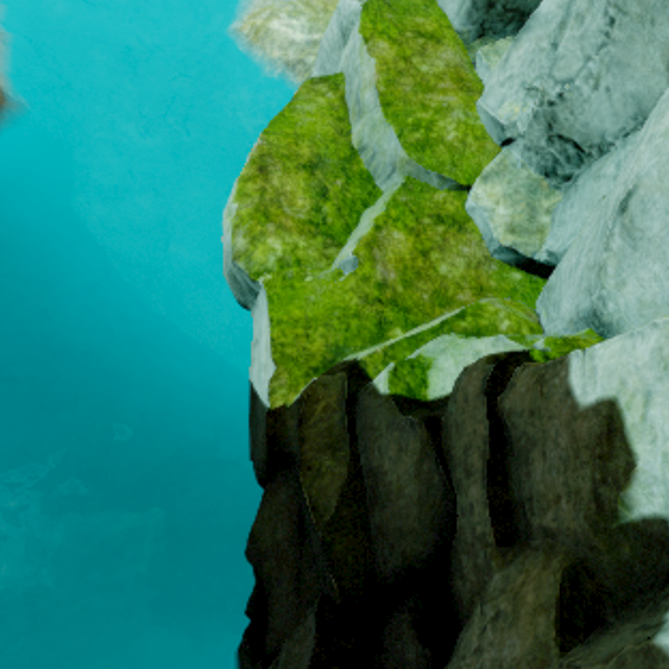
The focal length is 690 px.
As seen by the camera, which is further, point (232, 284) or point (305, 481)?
point (232, 284)

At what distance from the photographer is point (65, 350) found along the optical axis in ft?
32.2

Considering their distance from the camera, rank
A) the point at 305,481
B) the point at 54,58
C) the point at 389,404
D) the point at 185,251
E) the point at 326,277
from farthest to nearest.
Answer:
1. the point at 54,58
2. the point at 185,251
3. the point at 326,277
4. the point at 305,481
5. the point at 389,404

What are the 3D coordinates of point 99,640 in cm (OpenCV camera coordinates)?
(-255, 340, 841)

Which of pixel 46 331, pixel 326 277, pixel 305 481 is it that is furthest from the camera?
pixel 46 331

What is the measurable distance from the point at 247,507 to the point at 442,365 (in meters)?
4.67

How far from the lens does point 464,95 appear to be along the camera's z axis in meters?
8.35

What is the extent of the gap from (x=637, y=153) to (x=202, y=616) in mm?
7186

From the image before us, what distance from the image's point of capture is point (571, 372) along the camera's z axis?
3731 mm

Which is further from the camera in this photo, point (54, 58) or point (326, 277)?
point (54, 58)

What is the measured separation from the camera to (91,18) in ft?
42.4

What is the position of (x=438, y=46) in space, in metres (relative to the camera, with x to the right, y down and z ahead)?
(1.40, -3.84, 8.78)

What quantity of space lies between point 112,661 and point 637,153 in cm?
767

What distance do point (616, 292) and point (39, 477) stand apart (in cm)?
726

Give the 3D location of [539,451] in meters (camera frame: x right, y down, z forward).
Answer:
(1.17, 0.66, 3.81)

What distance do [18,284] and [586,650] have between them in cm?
911

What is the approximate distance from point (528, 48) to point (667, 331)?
5.74 m

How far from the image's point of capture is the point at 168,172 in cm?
1186

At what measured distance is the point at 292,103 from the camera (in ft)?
29.9

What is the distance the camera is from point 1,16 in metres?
12.2

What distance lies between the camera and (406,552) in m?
4.89

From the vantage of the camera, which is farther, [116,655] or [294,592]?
[116,655]

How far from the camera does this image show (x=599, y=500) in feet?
10.9
